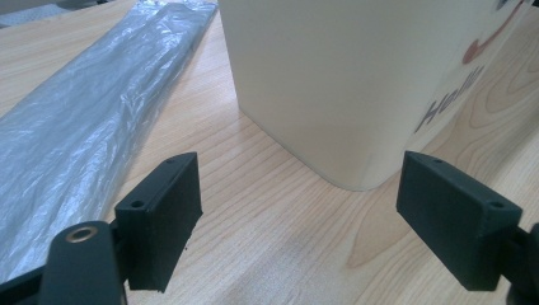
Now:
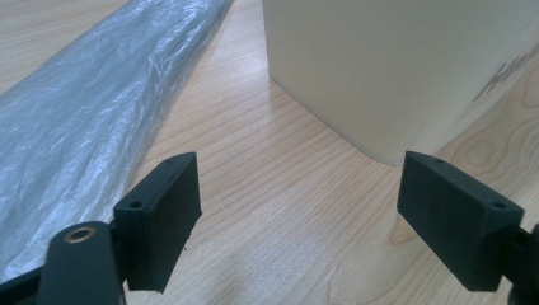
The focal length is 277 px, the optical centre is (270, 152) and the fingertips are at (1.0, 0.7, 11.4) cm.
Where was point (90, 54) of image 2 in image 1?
[64, 93]
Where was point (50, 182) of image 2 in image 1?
[21, 228]
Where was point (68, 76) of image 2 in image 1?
[41, 117]
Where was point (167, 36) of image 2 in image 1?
[139, 72]
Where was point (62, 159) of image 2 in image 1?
[34, 203]
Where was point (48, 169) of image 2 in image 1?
[20, 214]
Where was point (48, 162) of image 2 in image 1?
[20, 206]
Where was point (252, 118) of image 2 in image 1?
[222, 150]
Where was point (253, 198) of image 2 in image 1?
[221, 230]
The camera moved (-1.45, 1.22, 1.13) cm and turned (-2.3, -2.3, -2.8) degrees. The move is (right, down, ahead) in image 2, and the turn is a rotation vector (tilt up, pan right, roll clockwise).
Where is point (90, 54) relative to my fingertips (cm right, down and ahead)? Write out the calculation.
In image 1: (64, 93)
Lens distortion: small
With the camera's turn undone = (64, 93) rotated by (2.3, 2.3, 2.8) degrees = (82, 74)
Parallax in y = 74 - 54 = 20 px
Pixels from centre = 74 - 152 = -78 px
Depth = (focal length · move down - pixels from centre · move ahead) / parallax = (277 · 1.22 - (-78) · 1.13) / 20 = (337.94 - (-88.14)) / 20 = 426.08 / 20 = 21.3 cm
Right of the camera ≈ -14.0 cm
Down from the camera ≈ -7.7 cm
From the fingertips = (right, down, depth) - fingertips = (-14.0, -7.7, 21.3) - (1.0, 0.7, 11.4) = (-15.0, -8.4, 9.9) cm
Is that point where the fingertips would close? no
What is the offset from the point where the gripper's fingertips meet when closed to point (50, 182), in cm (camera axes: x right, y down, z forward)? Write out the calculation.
In image 1: (21, 228)
Lens distortion: small
With the camera's turn undone = (21, 228) rotated by (2.3, 2.3, 2.8) degrees = (40, 202)
Parallax in y = 202 - 182 = 20 px
Pixels from centre = 202 - 152 = 50 px
Depth = (focal length · move down - pixels from centre · move ahead) / parallax = (277 · 1.22 - 50 · 1.13) / 20 = (337.94 - 56.5) / 20 = 281.44 / 20 = 14.1 cm
Right of the camera = (x - centre x) · depth / focal length = (50 - 270) · 14.1 / 277 = -11.2 cm
Down from the camera = (y - centre y) · depth / focal length = (182 - 152) · 14.1 / 277 = 1.5 cm
From the fingertips = (right, down, depth) - fingertips = (-11.2, 1.5, 14.1) - (1.0, 0.7, 11.4) = (-12.2, 0.8, 2.7) cm
Is that point where the fingertips would close? no
